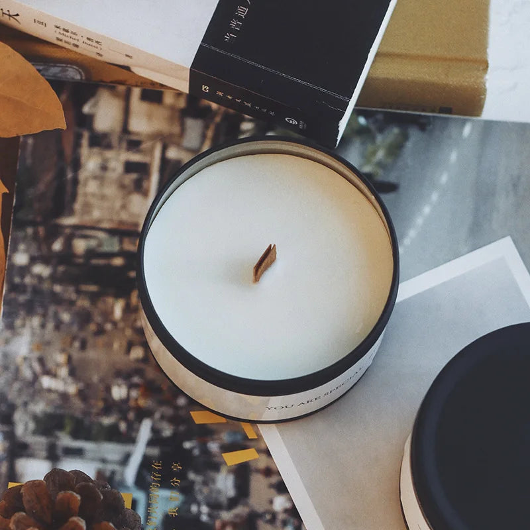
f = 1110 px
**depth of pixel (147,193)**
15 inches

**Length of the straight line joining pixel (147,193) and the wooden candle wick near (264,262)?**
3 inches

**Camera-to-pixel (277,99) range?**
14 inches

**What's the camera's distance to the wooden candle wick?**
13 inches

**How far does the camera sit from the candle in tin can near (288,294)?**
13 inches

